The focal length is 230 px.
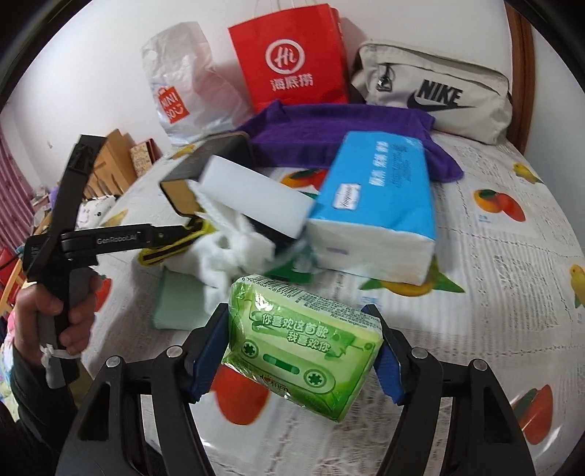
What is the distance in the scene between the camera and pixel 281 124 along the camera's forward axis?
0.435 metres

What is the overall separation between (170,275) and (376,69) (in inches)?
19.62

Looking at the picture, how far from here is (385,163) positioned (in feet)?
0.550

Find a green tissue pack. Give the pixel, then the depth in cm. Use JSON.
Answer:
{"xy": [304, 348], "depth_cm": 8.5}

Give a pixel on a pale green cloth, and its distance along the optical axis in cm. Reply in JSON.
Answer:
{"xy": [179, 304], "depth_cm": 18.5}

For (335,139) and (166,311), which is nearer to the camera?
(166,311)

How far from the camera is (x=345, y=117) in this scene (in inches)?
15.31

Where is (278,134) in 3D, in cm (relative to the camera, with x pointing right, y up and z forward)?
(-3.7, 22.2, 39.5)

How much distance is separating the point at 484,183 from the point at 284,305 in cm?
30.7

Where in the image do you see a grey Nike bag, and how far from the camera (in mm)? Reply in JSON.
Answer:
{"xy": [435, 88], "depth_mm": 276}

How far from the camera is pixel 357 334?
81mm

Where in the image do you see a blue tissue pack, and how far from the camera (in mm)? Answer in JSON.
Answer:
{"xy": [377, 198], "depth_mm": 143}

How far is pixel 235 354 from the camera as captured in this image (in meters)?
0.098

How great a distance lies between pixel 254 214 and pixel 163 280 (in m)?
0.126

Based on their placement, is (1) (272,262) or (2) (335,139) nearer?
(1) (272,262)

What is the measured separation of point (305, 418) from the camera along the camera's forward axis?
0.112 meters

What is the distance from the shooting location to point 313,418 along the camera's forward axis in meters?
0.111

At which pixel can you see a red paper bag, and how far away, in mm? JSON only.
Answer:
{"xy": [293, 62], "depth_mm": 355}

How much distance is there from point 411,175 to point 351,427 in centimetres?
18.3

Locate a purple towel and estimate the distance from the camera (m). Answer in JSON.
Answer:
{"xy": [329, 132], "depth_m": 0.360}

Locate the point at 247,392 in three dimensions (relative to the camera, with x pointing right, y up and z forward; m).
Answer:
(-0.034, -0.098, 0.129)

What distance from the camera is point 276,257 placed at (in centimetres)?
16.5

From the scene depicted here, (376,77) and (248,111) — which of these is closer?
(376,77)
